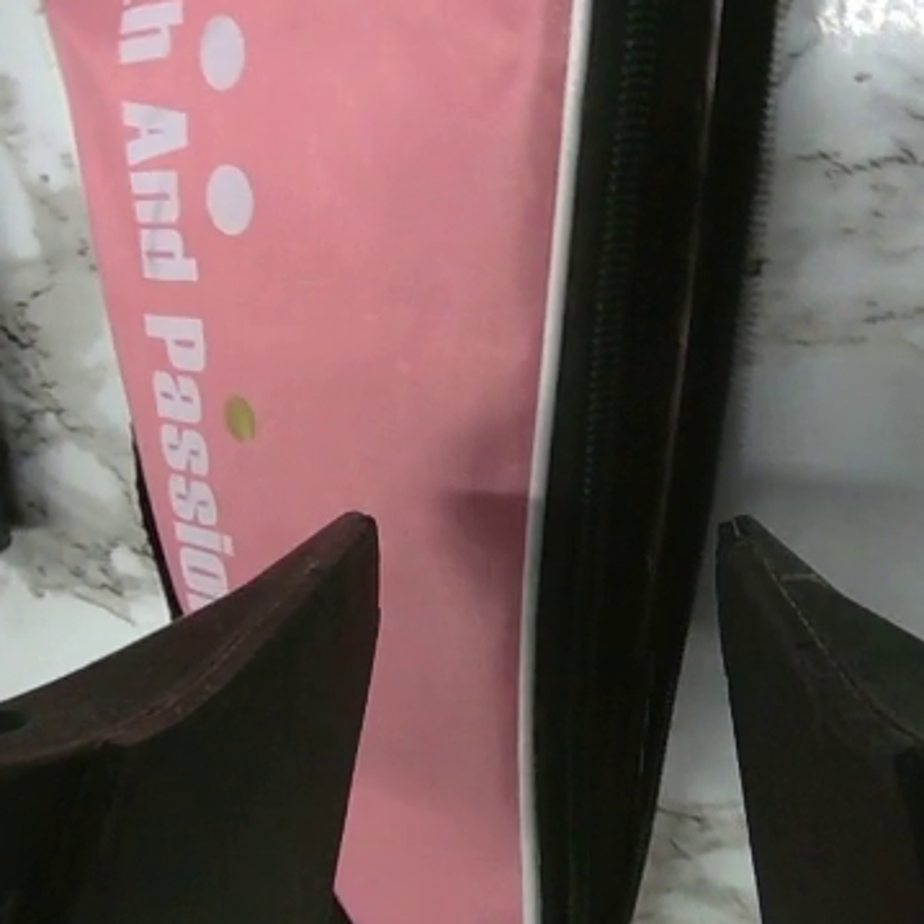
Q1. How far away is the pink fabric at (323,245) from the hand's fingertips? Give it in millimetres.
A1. The distance from the fingertips to the pink fabric at (323,245) is 62 mm.

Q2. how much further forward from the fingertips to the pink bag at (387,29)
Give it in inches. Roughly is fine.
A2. Only counting the approach direction, the pink bag at (387,29) is forward of the fingertip plane by 2 in.

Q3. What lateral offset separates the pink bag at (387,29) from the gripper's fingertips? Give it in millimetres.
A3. Relative to the jaws, the side-to-side position of the pink bag at (387,29) is 24 mm left.

